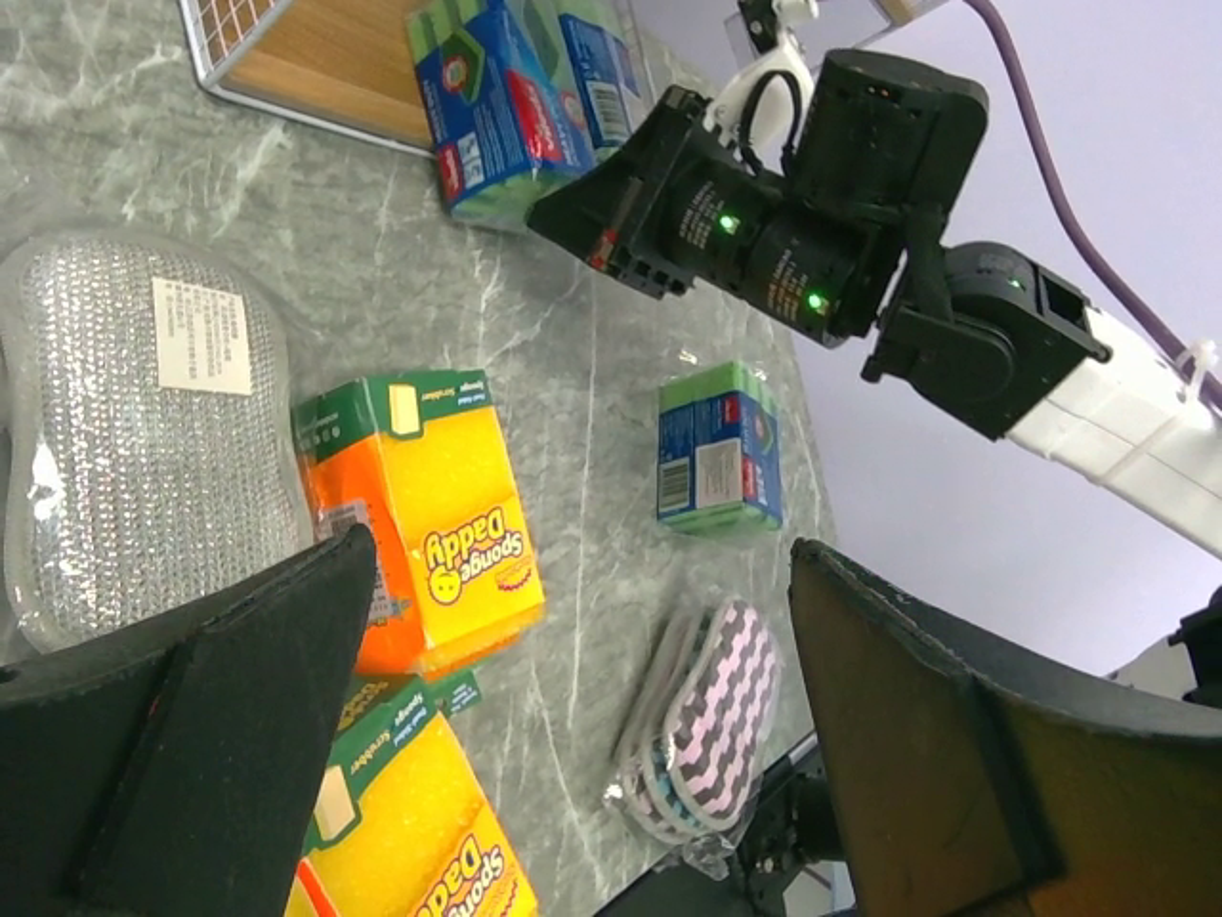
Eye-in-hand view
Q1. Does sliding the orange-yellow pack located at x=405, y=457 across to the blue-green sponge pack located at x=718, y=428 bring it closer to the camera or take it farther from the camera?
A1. Farther.

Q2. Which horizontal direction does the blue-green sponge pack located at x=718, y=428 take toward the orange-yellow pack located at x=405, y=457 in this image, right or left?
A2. Left.

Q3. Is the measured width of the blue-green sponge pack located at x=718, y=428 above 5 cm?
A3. Yes.

